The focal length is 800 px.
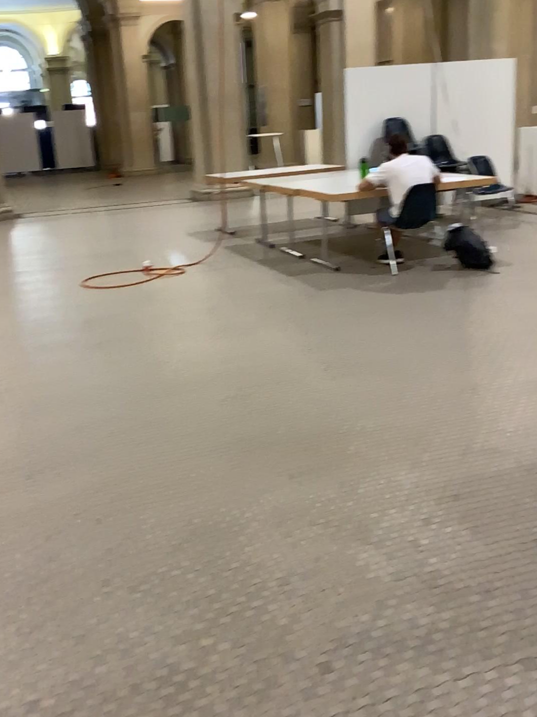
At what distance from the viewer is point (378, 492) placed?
10.7 feet

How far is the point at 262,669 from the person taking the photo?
2.29 metres

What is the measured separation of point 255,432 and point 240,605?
139 centimetres

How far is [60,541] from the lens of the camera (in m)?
3.01

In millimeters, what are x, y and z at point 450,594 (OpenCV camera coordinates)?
(569, 736, 2582)

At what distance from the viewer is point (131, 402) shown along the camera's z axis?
4.36 m

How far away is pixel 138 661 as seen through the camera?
2.34 metres

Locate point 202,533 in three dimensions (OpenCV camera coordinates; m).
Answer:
(-0.25, 0.65, 3.01)

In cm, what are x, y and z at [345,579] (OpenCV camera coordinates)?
(25, 72, 269)

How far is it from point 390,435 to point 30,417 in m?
1.89

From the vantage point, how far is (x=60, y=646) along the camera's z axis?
2.42 meters

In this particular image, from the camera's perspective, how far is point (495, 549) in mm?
2821

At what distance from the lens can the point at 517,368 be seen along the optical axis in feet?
14.9

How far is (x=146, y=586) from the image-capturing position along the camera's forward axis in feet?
8.84
